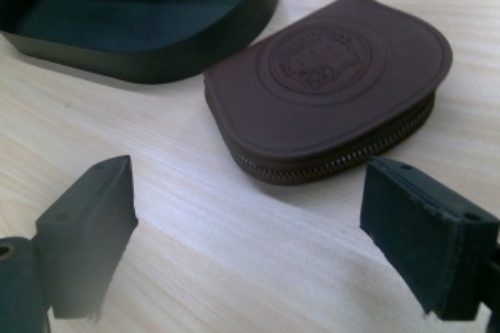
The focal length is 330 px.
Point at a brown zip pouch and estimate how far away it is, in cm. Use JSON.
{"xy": [319, 96], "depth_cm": 14.7}
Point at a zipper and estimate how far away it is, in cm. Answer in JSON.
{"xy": [365, 149], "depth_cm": 13.9}
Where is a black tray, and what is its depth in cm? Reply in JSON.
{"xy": [142, 28], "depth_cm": 27.0}
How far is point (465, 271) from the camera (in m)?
0.065
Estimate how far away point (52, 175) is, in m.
0.210
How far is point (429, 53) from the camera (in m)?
0.142
